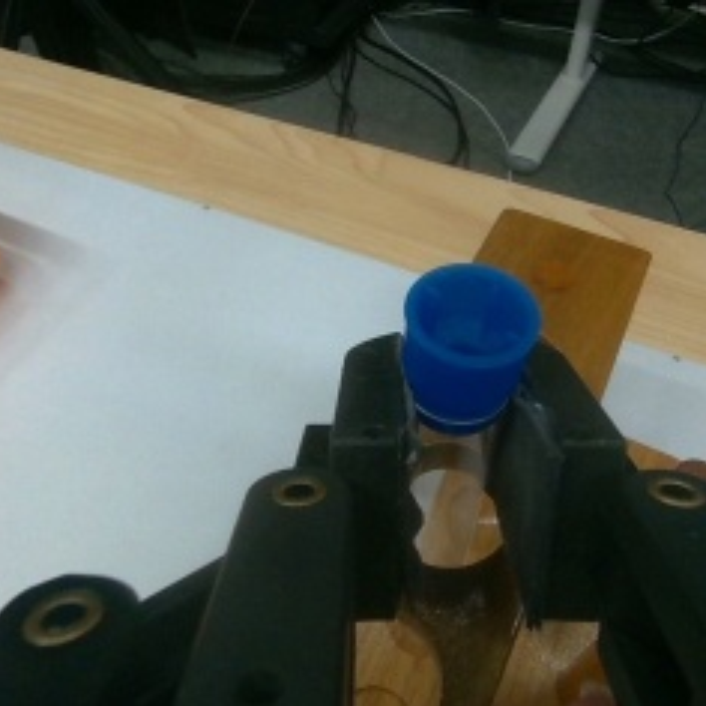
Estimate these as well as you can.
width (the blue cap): 13 mm.
